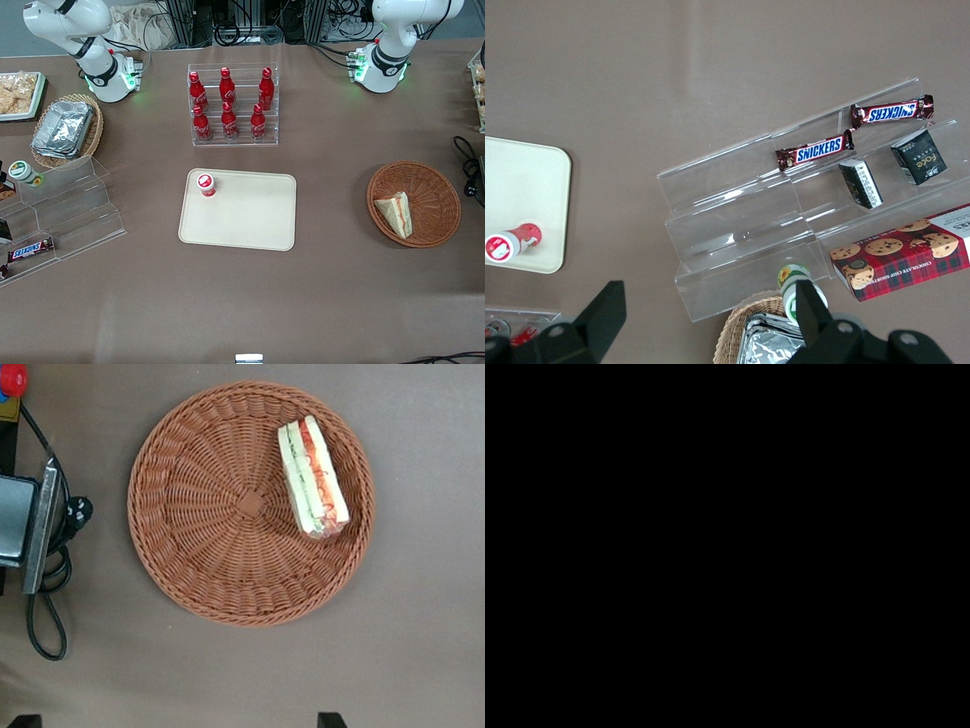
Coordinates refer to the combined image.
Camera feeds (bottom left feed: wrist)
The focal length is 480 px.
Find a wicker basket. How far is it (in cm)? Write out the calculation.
Position in the image: (207, 559)
Opposite edges: (127, 503), (374, 503)
Apparent size = 374 − 127 = 247 px
Real size ≈ 29.4 cm
Depth = focal length × real size ÷ apparent size = 480 × 29.4 ÷ 247 = 57.1 cm
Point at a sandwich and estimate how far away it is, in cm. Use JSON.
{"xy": [313, 475], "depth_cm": 51.7}
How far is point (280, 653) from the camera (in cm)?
64.9
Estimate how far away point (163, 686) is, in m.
0.658
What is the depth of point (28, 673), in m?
0.657
